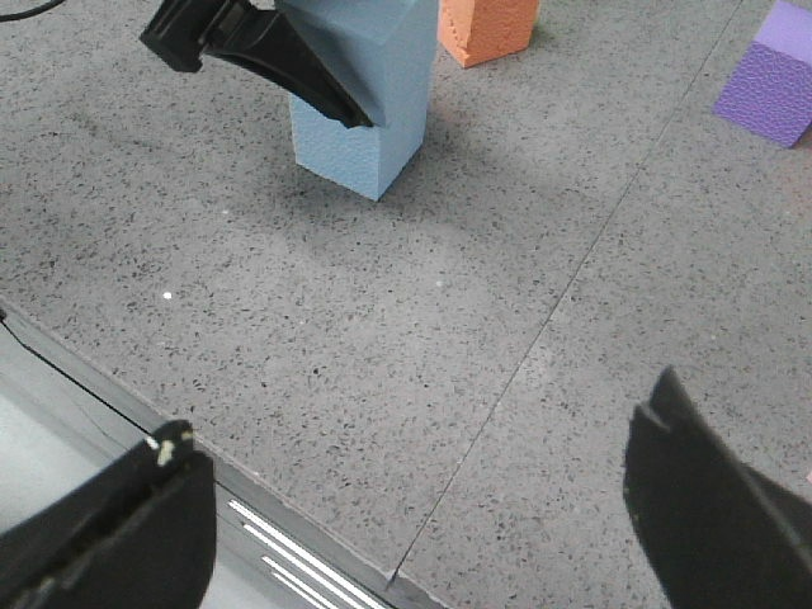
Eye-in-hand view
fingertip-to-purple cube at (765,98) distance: 42.2cm
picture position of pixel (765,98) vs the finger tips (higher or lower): higher
